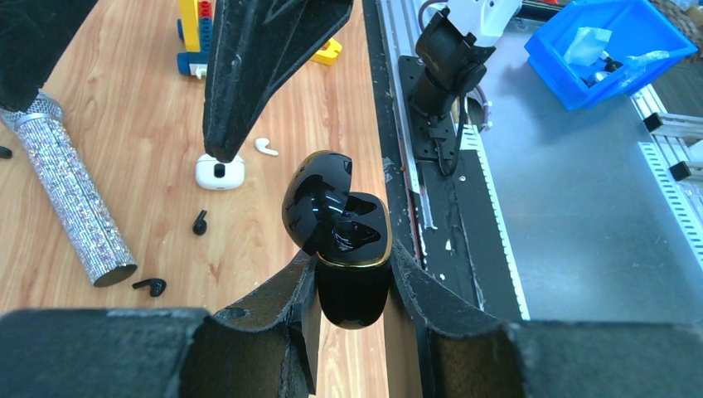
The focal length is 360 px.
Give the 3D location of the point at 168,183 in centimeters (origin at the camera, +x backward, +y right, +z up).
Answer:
(-40.7, -21.6, 2.1)

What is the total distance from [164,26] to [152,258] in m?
0.344

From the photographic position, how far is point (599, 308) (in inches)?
18.58

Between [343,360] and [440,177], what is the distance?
274mm

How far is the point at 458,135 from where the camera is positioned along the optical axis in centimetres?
47.6

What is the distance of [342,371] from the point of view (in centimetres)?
36.5

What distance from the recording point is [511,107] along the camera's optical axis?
0.608m

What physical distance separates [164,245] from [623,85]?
75.2 centimetres

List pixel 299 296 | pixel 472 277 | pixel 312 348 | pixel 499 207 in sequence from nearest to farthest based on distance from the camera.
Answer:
pixel 299 296 → pixel 312 348 → pixel 472 277 → pixel 499 207

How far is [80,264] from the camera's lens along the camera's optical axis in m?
0.350

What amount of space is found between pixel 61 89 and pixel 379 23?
485 millimetres

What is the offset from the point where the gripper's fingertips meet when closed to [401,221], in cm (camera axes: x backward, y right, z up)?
(-32.5, 5.9, -0.8)

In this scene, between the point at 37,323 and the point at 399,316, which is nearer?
the point at 37,323

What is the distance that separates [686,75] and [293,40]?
3.475ft

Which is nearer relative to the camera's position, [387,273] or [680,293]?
[387,273]

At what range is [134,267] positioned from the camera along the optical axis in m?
0.344

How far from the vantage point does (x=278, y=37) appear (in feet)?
0.339

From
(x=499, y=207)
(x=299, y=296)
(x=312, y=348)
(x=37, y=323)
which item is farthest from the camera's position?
(x=499, y=207)

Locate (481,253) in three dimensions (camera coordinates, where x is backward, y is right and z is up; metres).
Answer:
(-0.464, 0.160, -0.066)

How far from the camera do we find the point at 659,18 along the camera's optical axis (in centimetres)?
64.3

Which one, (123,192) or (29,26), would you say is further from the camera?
(123,192)

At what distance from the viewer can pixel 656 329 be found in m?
0.035

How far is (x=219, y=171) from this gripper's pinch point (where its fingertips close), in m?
0.302

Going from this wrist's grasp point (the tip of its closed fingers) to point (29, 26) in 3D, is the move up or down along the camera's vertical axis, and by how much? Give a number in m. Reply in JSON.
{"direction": "up", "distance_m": 0.066}

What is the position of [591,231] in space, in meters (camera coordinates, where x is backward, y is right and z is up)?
(-0.528, 0.347, -0.044)

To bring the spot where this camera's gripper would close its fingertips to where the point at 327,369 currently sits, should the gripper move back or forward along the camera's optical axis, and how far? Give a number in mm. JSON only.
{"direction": "forward", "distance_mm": 213}

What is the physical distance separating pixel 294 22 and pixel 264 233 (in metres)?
0.324
